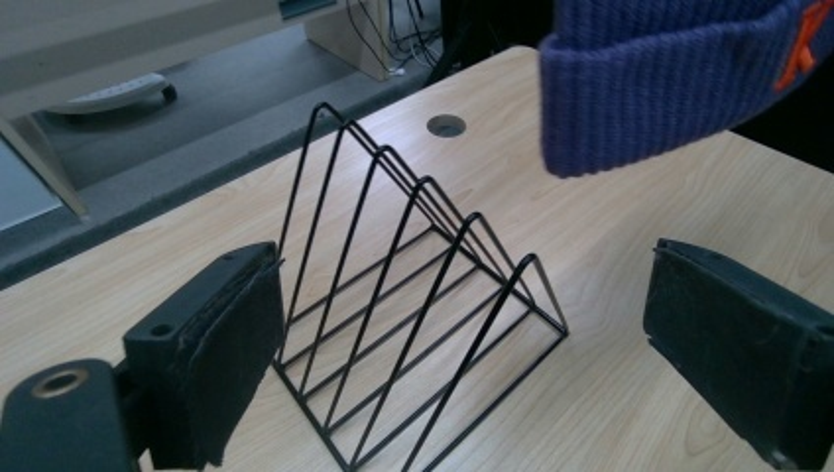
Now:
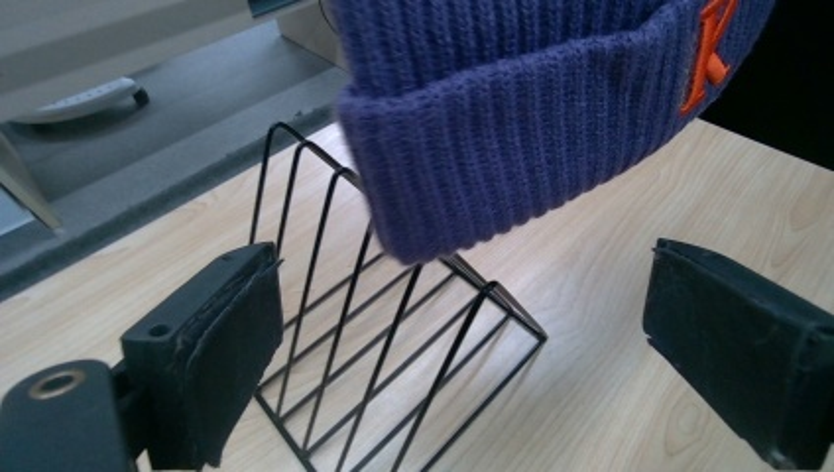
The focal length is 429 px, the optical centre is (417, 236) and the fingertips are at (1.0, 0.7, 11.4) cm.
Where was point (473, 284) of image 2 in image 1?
[496, 278]
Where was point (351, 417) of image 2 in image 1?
[375, 397]
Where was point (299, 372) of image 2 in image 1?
[325, 352]
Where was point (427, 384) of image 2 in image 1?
[450, 370]
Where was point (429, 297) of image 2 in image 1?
[454, 288]
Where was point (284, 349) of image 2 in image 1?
[312, 328]
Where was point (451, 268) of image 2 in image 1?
[475, 262]
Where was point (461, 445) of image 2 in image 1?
[480, 433]
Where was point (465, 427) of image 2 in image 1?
[484, 416]
